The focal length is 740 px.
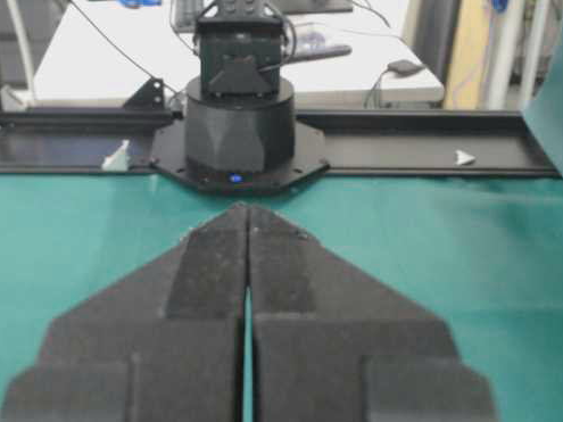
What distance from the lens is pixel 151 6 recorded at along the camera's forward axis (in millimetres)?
1412

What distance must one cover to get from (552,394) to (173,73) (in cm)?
74.1

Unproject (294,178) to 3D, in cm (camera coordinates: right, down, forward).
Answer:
(1.3, -3.4, 76.9)

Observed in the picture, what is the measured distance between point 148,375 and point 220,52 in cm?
64.6

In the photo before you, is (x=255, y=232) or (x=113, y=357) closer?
(x=113, y=357)

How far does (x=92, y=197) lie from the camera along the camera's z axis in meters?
0.75

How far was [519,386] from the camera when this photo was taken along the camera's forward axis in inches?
21.41

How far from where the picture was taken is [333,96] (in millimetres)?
1065

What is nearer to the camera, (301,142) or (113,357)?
(113,357)

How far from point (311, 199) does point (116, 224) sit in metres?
0.20

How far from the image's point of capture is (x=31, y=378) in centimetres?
7.9

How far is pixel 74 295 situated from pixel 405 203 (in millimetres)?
351

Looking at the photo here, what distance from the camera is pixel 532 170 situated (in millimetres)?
841

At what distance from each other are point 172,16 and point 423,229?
79.1 centimetres

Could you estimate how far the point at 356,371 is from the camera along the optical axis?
0.08 metres

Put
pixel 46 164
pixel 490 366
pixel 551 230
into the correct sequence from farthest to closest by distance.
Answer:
pixel 46 164 → pixel 551 230 → pixel 490 366

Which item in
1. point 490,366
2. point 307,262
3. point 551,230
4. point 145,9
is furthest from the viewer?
point 145,9

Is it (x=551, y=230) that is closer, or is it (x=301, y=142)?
(x=551, y=230)

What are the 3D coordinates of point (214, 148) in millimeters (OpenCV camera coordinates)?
(-69, -64, 754)

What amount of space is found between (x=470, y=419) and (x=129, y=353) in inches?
1.51

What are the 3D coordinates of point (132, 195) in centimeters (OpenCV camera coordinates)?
(-15.4, -1.6, 75.8)

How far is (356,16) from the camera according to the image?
1.39m

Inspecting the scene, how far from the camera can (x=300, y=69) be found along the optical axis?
1.13 meters
